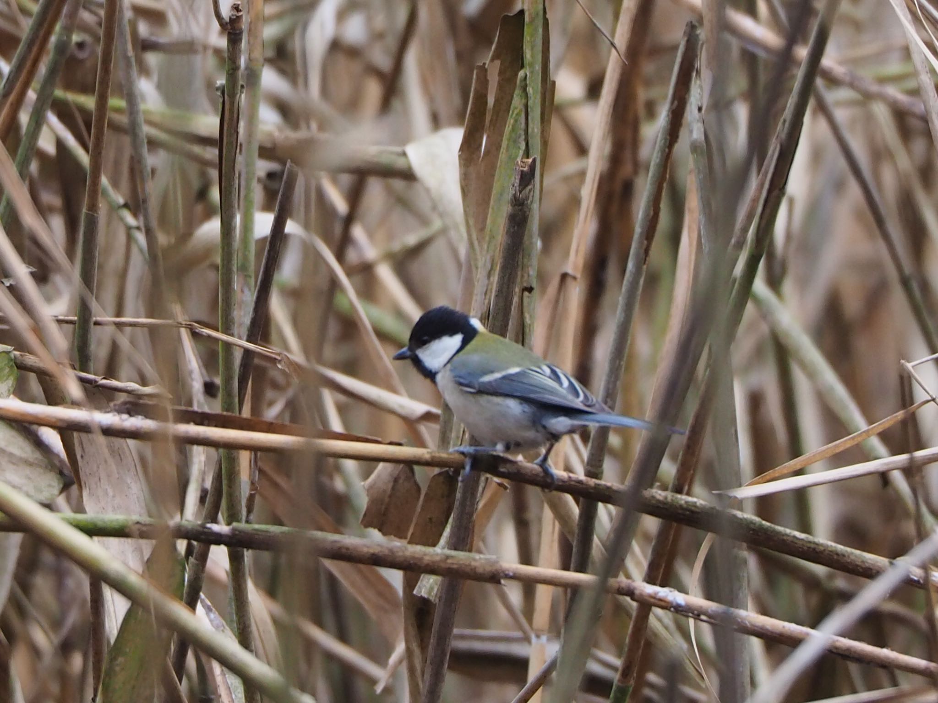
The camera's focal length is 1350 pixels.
Query: I want the one farther from the camera, the horizontal branch @ 269,142 or the broken reed stalk @ 638,274.
Result: The horizontal branch.
Query: Guess the length of the bird. Roughly is fine. Spell it out.
Result: Six inches.
Query: Would a 2 inches slot accommodate the horizontal branch @ 269,142 widthwise? Return a boolean.
Result: True
